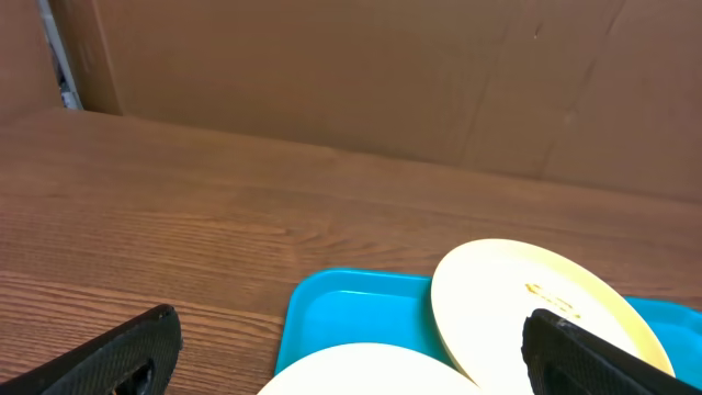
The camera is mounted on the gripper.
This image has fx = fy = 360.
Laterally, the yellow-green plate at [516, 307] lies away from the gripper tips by 14.8 cm right.
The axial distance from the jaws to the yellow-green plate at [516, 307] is 17.4 cm.
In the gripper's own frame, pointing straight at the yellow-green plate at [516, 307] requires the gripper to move down.
